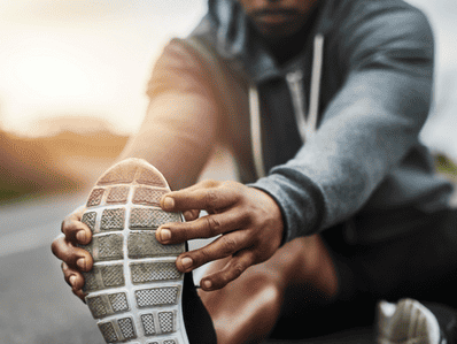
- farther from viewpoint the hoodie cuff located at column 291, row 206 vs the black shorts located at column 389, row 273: the black shorts
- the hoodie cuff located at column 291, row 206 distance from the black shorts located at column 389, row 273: 408 millimetres
